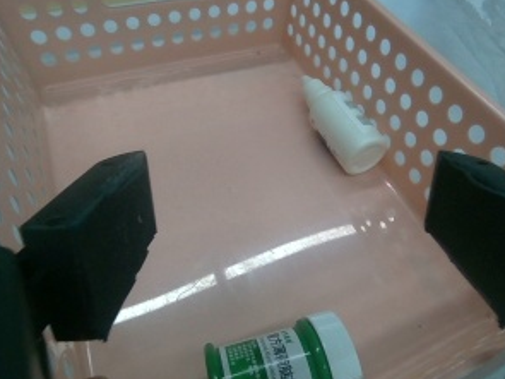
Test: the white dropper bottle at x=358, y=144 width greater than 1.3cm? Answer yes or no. yes
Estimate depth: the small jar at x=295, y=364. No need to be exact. 14cm
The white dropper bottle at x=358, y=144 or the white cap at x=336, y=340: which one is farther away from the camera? the white dropper bottle
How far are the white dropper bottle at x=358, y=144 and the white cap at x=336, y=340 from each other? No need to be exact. 12cm
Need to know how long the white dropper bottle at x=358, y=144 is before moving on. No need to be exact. 7cm
